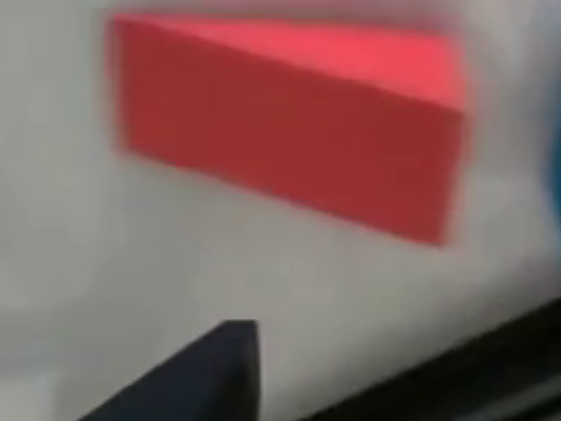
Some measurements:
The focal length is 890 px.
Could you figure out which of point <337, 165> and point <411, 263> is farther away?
point <411, 263>
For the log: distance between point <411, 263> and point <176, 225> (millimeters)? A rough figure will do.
52
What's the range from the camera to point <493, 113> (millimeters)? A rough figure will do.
171
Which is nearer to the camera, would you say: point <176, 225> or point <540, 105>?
point <540, 105>
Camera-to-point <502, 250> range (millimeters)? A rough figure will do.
193
